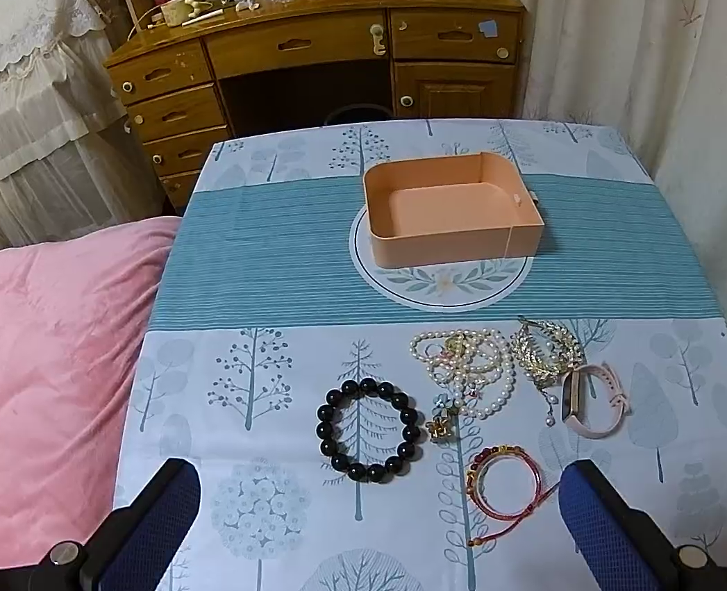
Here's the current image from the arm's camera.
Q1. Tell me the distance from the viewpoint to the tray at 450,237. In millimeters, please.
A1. It's about 412 mm away.

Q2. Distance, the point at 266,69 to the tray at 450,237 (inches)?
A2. That's roughly 36.5 in.

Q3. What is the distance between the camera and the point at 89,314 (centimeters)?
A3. About 62.6 cm from the camera.

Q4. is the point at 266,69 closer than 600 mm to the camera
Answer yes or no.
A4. no

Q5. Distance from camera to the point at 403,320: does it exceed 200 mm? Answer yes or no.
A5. yes

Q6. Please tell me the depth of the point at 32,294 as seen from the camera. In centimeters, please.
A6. Maybe 68.1 cm.

